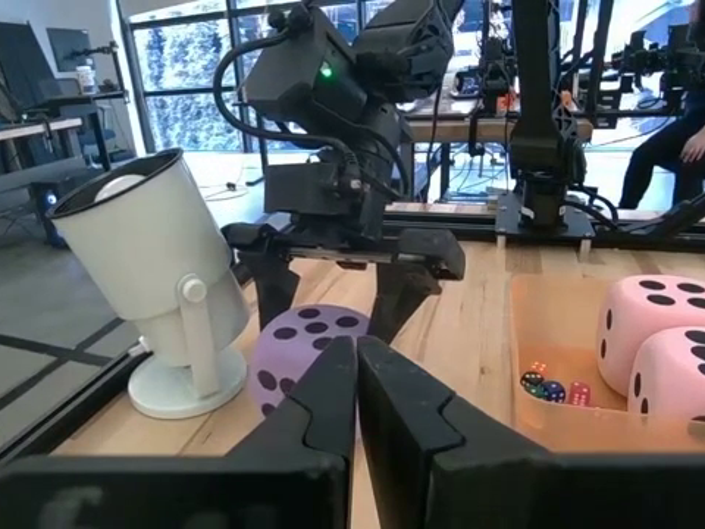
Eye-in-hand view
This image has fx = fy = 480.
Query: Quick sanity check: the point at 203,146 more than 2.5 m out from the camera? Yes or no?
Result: Yes
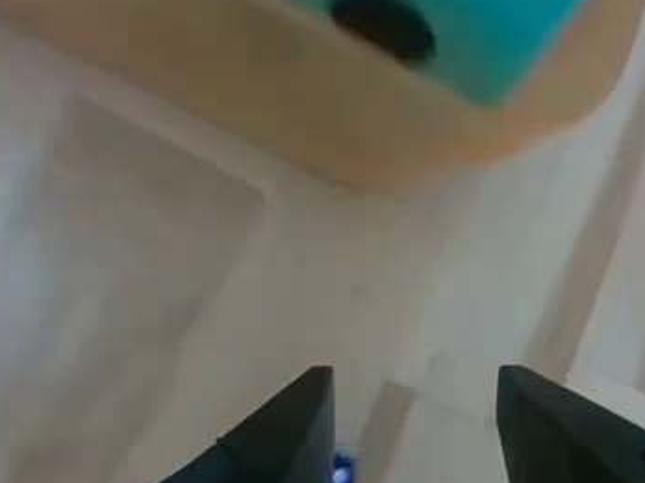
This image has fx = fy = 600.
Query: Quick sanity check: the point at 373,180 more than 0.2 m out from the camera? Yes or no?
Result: No
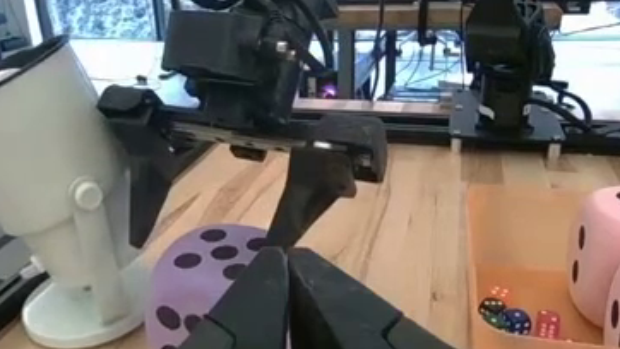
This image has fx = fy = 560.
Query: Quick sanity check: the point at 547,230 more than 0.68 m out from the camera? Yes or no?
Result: No
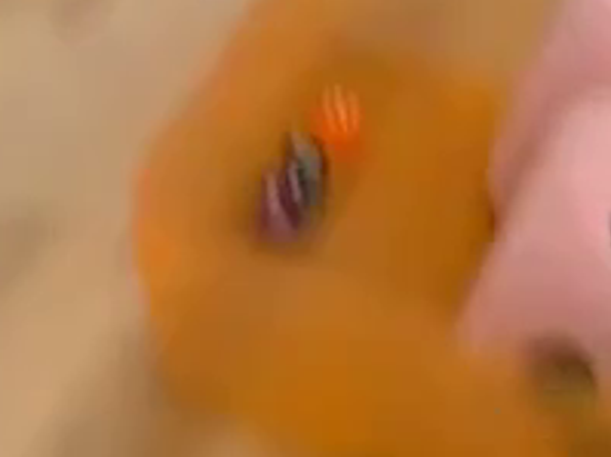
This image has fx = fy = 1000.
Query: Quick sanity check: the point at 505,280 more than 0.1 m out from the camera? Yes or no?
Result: Yes
